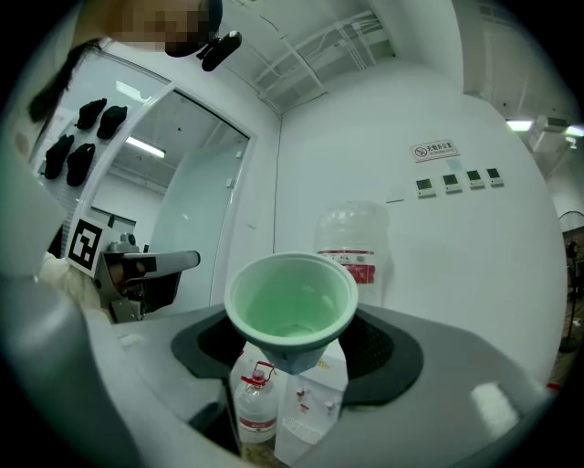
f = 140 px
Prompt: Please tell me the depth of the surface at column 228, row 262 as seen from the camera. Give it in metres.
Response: Approx. 0.989 metres

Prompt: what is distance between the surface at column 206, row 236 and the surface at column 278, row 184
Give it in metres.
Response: Approx. 0.767 metres

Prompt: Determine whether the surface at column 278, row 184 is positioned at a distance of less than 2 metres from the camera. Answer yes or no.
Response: Yes

